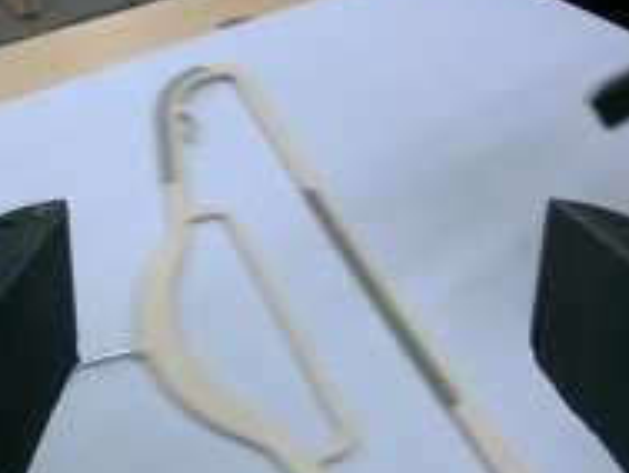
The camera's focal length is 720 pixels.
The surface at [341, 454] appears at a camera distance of 30.3 cm.
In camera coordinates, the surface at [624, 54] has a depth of 58.6 cm.
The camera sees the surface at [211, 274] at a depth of 36.4 cm.
